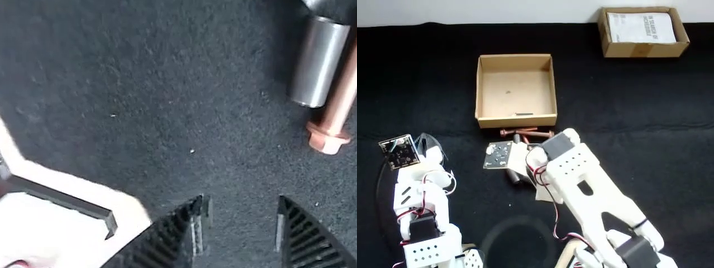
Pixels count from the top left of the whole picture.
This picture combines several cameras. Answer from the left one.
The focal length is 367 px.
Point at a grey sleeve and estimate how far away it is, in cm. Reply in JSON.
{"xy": [319, 62], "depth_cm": 16.7}
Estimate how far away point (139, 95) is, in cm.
18.8
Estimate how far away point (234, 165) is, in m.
0.21
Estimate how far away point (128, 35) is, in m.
0.17
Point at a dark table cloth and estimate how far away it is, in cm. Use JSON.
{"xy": [91, 58], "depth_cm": 18.0}
